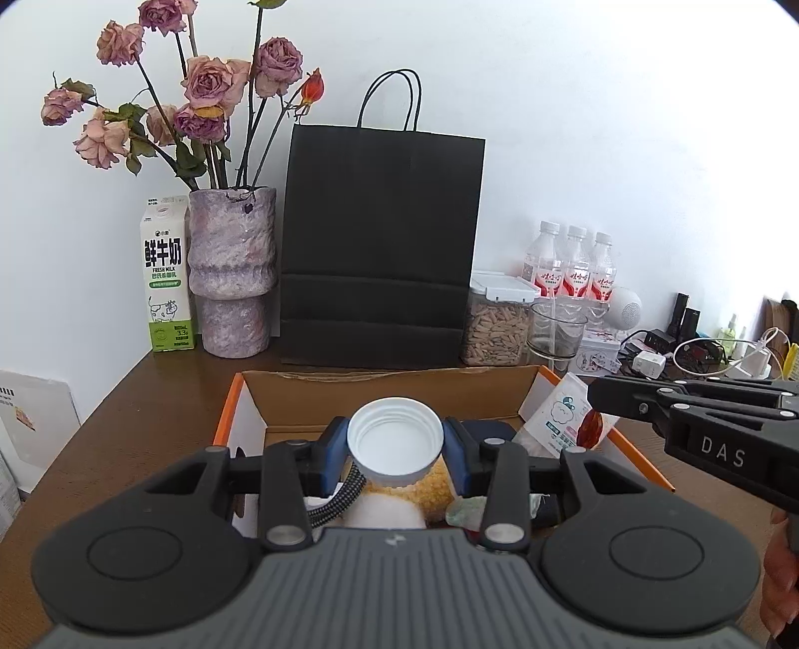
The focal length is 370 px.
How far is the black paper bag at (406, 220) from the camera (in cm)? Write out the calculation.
Physical size ~ 24.8 cm
Edge pixels: (284, 211), (476, 226)
Size in pixels = sqrt((476 - 284)**2 + (226 - 211)**2) = 193 px
Depth = focal length * physical size / size in pixels = 370 * 24.8 / 193 = 47.5 cm
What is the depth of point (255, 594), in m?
0.042
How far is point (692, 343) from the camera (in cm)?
65.2
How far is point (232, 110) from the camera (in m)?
0.335
